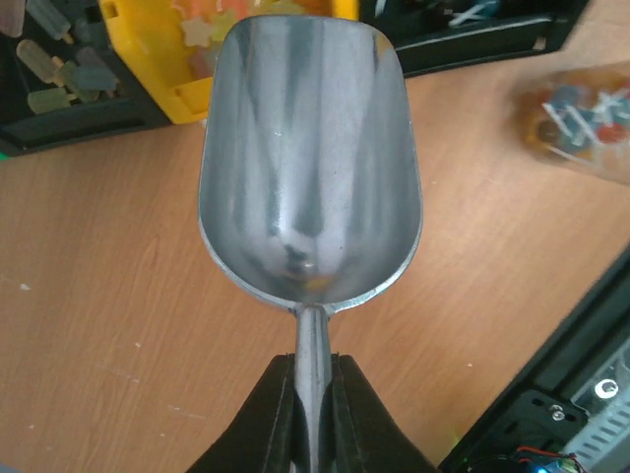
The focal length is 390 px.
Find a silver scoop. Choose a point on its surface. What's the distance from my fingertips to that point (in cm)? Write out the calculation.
Where the fingertips would meet: at (314, 377), depth ≈ 9.5 cm
Silver scoop: at (309, 168), depth ≈ 10.9 cm
Ahead = object depth - fingertip depth = 10.9 - 9.5 = 1.4 cm
Right of the fingertips ≈ -0.1 cm
Down from the fingertips ≈ -5.4 cm
Straight-line distance = √(ahead² + right² + down²) = √(1.4² + (-0.1)² + (-5.4)²) = 5.6 cm
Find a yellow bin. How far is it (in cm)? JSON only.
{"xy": [181, 94], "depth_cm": 22.8}
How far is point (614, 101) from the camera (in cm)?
21.1
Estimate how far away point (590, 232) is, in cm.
28.8
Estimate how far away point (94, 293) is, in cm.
32.7
